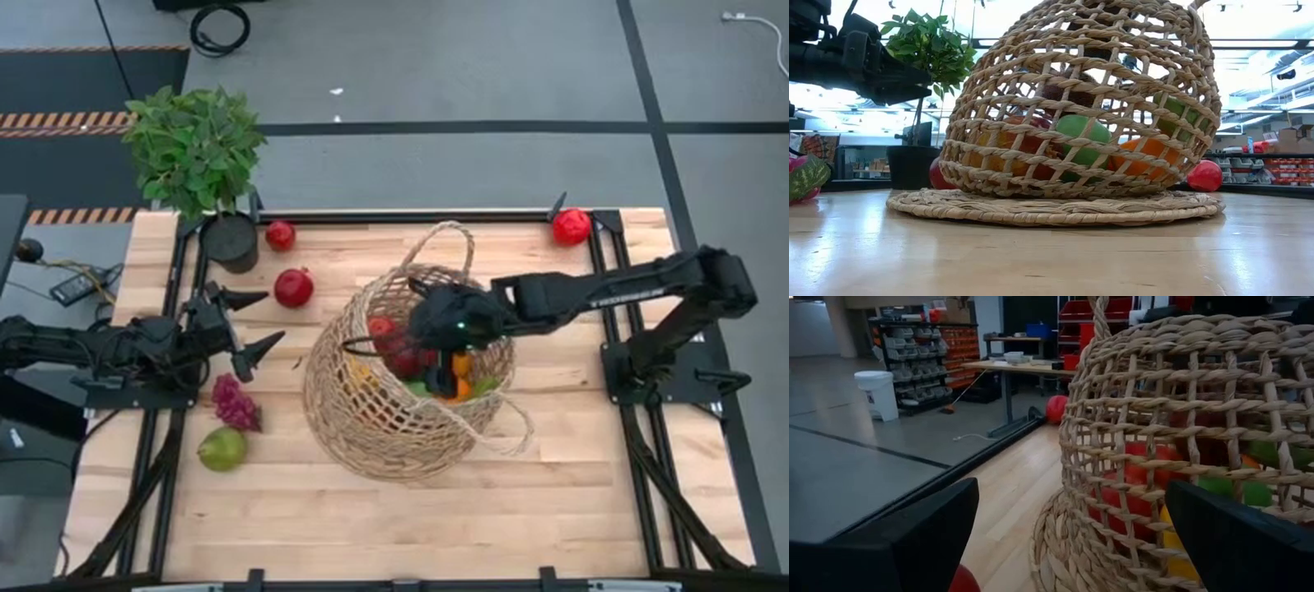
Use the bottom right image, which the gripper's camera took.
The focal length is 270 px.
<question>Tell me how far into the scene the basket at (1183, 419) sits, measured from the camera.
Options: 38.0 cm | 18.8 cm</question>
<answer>18.8 cm</answer>
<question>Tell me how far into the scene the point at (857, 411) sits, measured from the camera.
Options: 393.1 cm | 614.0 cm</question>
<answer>393.1 cm</answer>
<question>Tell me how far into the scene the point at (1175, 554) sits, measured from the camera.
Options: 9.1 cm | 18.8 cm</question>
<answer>18.8 cm</answer>
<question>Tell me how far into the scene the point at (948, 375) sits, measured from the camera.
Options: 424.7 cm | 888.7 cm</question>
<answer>424.7 cm</answer>
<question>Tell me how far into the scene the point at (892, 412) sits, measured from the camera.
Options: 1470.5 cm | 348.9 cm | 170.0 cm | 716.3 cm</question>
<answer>348.9 cm</answer>
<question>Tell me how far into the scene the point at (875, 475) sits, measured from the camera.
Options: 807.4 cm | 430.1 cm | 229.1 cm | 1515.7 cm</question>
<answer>229.1 cm</answer>
